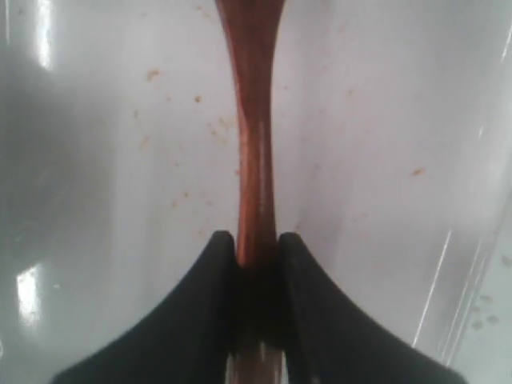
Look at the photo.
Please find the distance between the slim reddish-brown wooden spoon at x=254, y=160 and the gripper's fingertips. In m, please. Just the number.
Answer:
0.041
